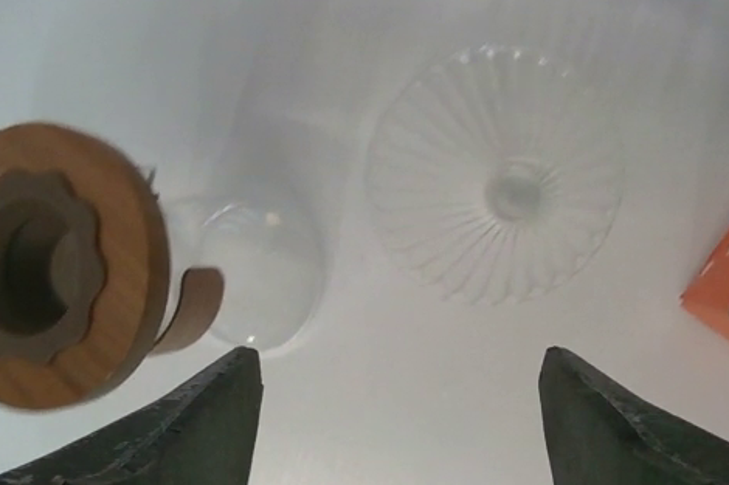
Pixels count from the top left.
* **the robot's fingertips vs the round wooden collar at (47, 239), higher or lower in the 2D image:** lower
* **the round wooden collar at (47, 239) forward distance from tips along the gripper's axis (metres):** 0.08
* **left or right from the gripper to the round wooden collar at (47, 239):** left
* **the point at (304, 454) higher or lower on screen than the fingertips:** lower
